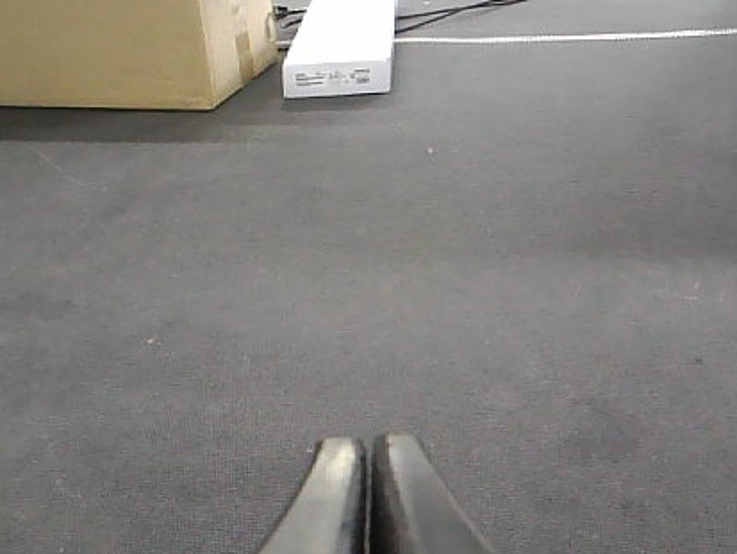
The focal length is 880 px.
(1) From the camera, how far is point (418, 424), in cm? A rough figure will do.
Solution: 53 centimetres.
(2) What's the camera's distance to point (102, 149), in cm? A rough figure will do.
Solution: 102 centimetres.
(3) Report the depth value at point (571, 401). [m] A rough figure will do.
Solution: 0.54 metres.
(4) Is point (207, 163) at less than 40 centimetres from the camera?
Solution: Nope.
